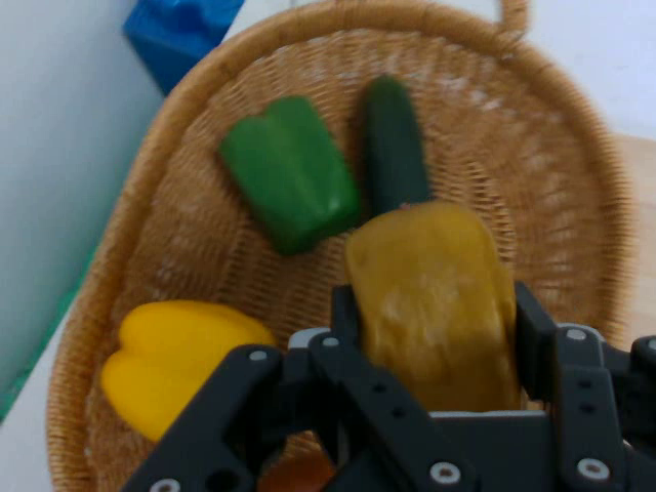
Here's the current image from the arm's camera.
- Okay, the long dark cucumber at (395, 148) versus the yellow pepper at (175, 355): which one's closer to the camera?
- That would be the yellow pepper.
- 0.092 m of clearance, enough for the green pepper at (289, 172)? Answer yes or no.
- Yes
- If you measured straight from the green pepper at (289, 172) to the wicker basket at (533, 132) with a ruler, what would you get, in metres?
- Around 0.145 m, point to point.
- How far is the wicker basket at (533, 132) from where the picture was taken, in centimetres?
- Estimated at 36.4 cm.
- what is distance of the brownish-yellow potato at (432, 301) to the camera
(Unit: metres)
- Looks like 0.167 m.
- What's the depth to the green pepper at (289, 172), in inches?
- About 13.6 in from the camera.
